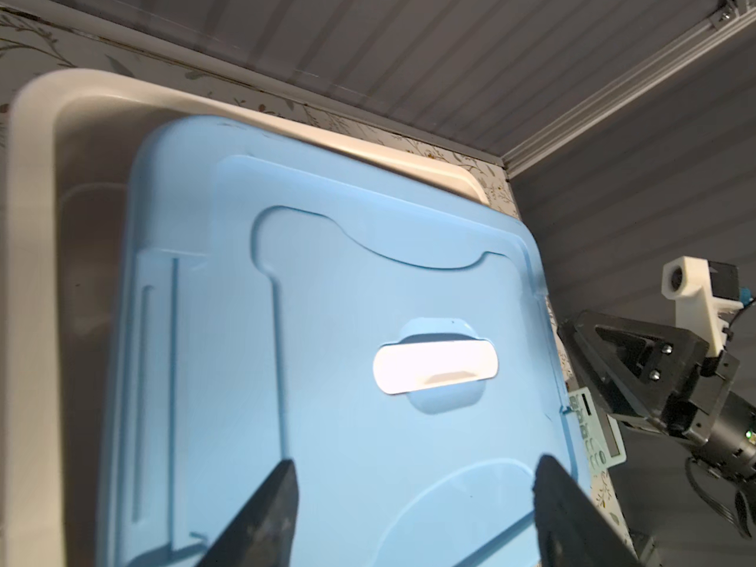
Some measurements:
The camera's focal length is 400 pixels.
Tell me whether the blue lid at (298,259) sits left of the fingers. Yes
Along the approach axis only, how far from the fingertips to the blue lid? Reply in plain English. Something like 11.3 centimeters.
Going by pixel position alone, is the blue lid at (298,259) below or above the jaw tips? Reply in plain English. The blue lid at (298,259) appears above the jaw tips in the photo.
